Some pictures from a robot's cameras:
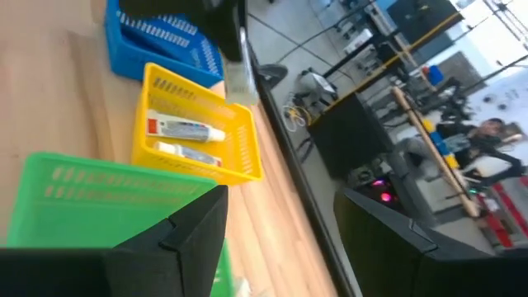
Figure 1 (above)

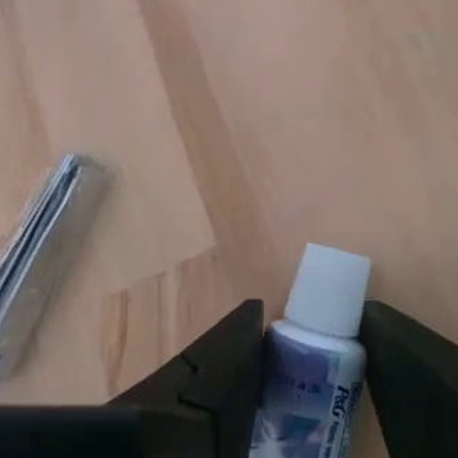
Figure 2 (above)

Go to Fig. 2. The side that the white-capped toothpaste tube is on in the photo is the right.
